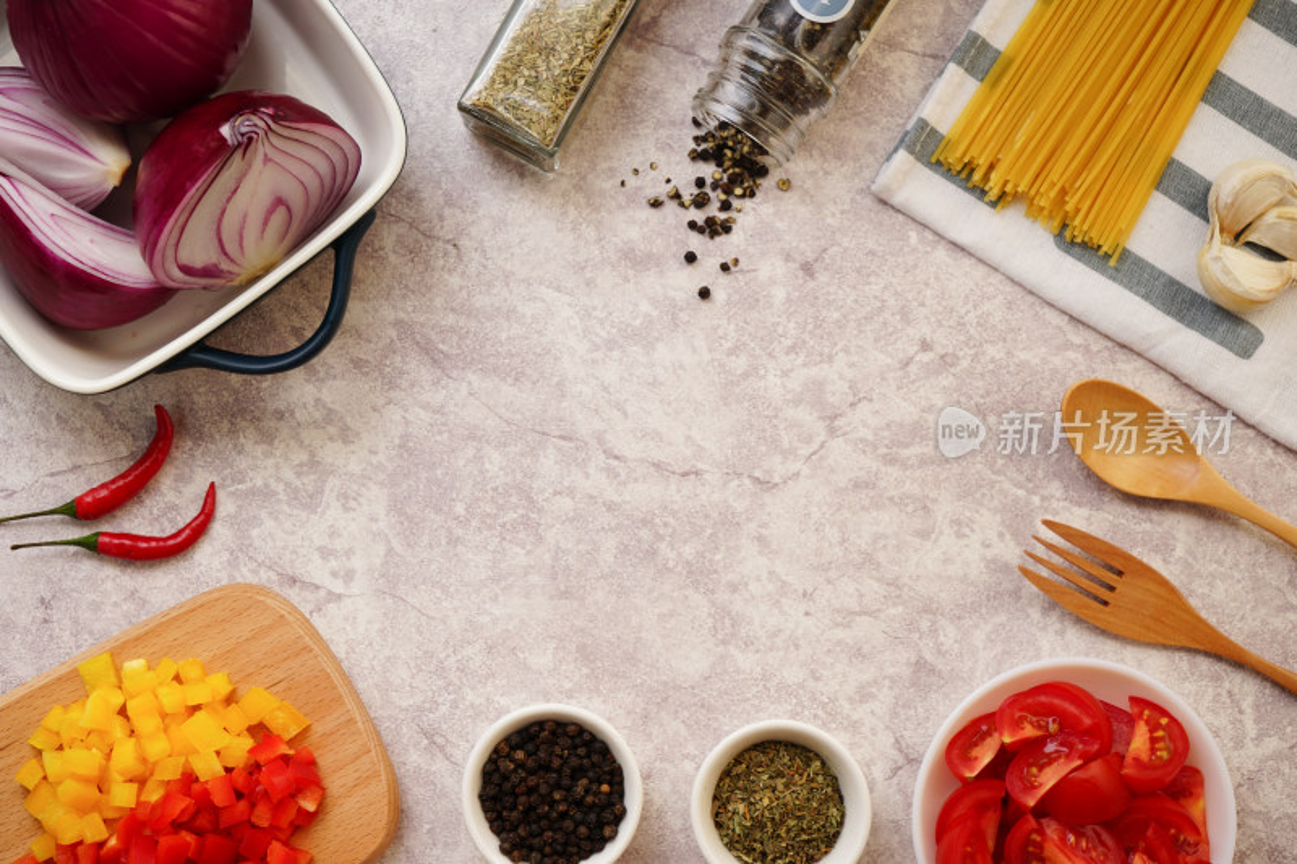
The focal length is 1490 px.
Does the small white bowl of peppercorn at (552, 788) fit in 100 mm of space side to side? yes
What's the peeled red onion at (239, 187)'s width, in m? 0.078 m
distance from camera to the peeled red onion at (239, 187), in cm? 49.2 cm
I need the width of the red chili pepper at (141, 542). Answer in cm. 1.0 cm
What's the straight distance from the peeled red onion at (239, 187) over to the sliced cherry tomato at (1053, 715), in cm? 32.8 cm
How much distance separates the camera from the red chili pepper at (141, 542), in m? 0.552 m
